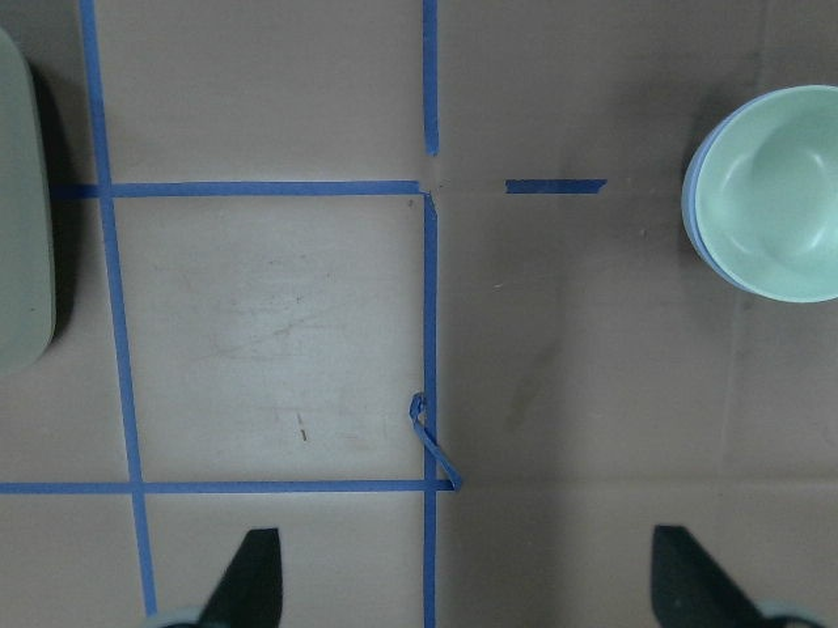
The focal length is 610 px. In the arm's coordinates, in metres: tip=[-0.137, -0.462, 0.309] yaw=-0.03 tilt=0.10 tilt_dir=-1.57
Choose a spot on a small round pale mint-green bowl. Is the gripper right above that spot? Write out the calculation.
Small round pale mint-green bowl: at (761, 182)
Spot straight below the gripper: (437, 309)
Gap right in the picture ≈ 0.235 m
Gap up in the picture ≈ 0.094 m
Picture right, in the arm's axes = (cos(yaw), sin(yaw)) = (cos(-0.03), sin(-0.03)) = (1.000, -0.030)
Picture up, in the arm's axes = (-sin(yaw), cos(yaw)) = (0.030, 1.000)
Move = gap right × picture right + gap up × picture up = 0.235 × (1.000, -0.030) + 0.094 × (0.030, 1.000) = (0.238, 0.087) m
Target = tip + move = (-0.137, -0.462) + (0.238, 0.087) = (0.101, -0.375) m
Distance to move = √(0.238² + 0.087²) = 0.253 m
Lined up (within 0.02 m)? 0.253 ≥ 0.02, so no
